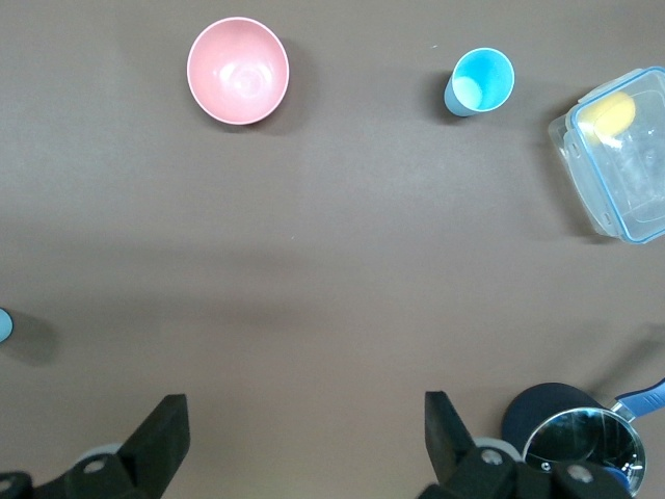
Q1. Depth to the point at (180, 134), please. Report lengths in millimeters. Return JSON.
A1. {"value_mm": 587}

Q2. Tell me the distance between the camera and the point at (513, 473). Report lengths in millimeters. Return JSON.
A2. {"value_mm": 98}

Q3. Could you estimate how far the point at (567, 363) is from the camera? Report lengths in millimeters. Return JSON.
A3. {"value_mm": 625}

Q4. what depth is the point at (613, 75) at
Report lengths in millimeters. Return JSON.
A4. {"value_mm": 566}

Q5. Looking at this photo, what's the depth of the point at (635, 442)? Report lengths in millimeters. Return JSON.
A5. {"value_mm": 554}

Q6. How much greater is the camera distance to the point at (205, 62) than to the point at (434, 450)? Report lengths in millimeters. Return JSON.
A6. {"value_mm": 413}

Q7. Distance between the point at (613, 75) and the point at (434, 450) please
Report lengths in millimeters. Return JSON.
A7. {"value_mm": 647}

Q8. Straight-line distance, the point at (513, 473) to the point at (180, 134)? Report lengths in millimeters. Return JSON.
A8. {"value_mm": 603}

